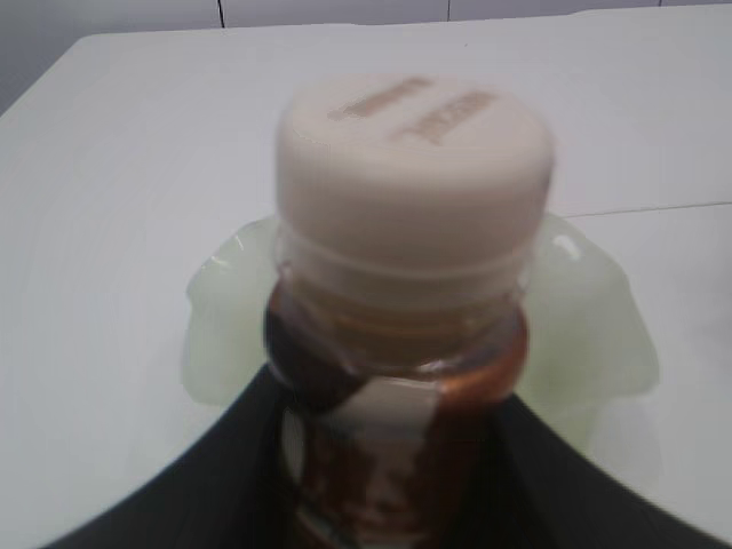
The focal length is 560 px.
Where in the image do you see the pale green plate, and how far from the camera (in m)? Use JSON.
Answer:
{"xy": [595, 332], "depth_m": 0.268}

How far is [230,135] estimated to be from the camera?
0.575 m

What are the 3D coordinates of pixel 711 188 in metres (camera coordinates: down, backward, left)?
(-0.055, -0.460, -0.280)

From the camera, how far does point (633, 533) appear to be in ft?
0.206

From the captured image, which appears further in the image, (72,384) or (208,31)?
(208,31)

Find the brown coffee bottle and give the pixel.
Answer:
[412,172]

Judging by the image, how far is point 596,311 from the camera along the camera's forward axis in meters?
0.275

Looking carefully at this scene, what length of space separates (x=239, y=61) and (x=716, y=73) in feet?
1.982

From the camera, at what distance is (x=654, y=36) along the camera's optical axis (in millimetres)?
815

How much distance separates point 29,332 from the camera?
0.338 meters

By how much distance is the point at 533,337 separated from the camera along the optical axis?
0.310m

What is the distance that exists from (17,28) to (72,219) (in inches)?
26.38

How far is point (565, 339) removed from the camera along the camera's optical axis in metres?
0.285

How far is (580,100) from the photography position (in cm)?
62.2

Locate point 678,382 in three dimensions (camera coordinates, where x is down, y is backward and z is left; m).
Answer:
(0.065, -0.294, -0.162)

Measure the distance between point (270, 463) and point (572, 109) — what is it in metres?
0.596

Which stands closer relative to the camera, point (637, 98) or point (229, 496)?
point (229, 496)

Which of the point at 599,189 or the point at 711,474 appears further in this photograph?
the point at 599,189

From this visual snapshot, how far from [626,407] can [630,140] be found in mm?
339
